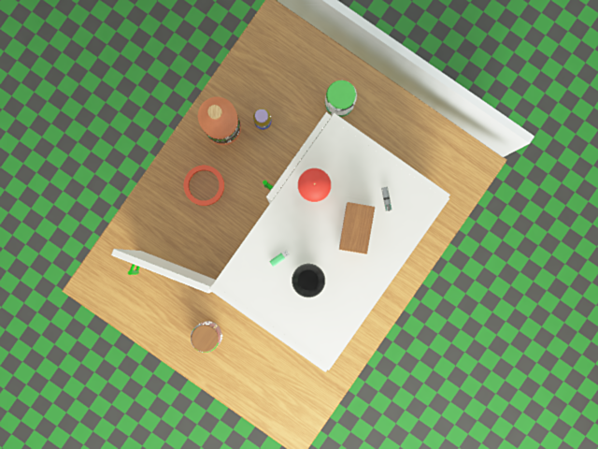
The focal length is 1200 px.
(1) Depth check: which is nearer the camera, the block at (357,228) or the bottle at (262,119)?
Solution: block
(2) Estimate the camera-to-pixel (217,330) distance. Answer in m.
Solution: 2.85
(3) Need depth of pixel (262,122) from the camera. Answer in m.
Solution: 2.85
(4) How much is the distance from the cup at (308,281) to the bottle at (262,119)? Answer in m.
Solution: 0.51
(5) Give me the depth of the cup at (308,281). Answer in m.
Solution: 2.51
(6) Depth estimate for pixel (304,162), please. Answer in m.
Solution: 2.52
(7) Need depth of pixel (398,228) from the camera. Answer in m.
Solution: 2.51
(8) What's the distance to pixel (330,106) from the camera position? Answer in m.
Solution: 2.84
